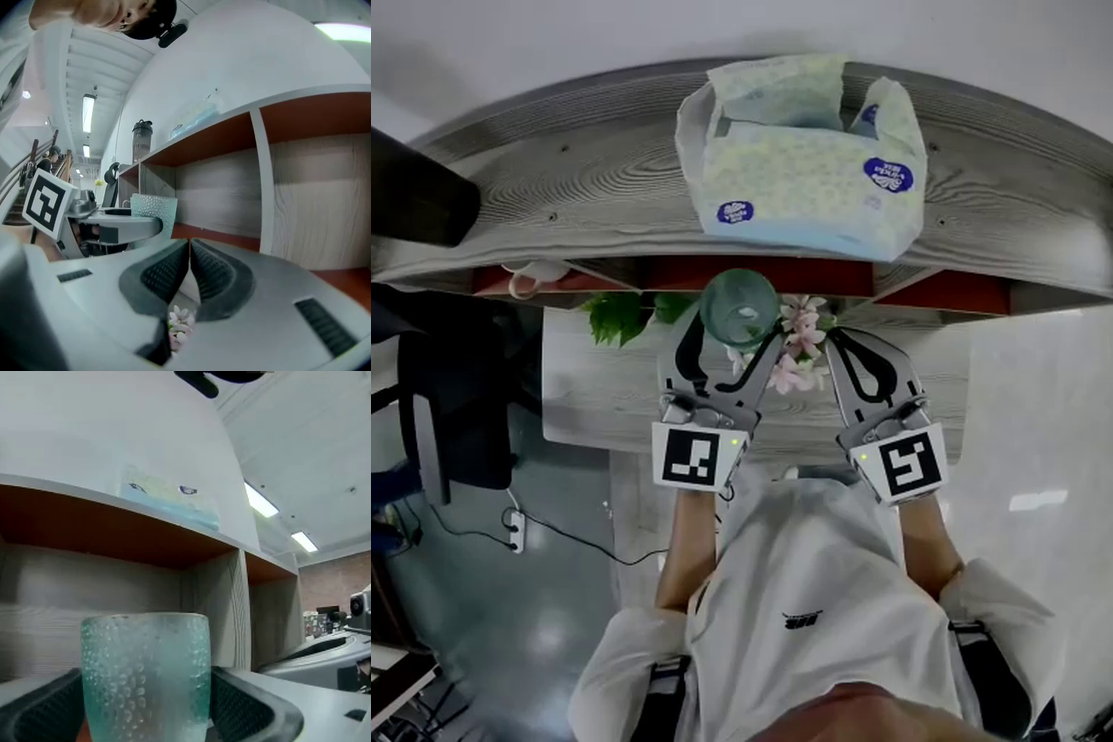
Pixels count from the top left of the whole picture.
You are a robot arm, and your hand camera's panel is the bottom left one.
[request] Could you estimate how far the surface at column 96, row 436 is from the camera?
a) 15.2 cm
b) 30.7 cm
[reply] b) 30.7 cm
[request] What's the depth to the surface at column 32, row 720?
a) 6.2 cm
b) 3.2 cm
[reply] b) 3.2 cm
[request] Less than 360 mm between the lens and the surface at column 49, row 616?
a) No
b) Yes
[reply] b) Yes
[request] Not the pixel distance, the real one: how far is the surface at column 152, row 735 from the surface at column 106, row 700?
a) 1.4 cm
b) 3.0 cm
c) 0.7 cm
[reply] b) 3.0 cm
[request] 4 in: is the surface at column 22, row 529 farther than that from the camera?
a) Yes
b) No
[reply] a) Yes
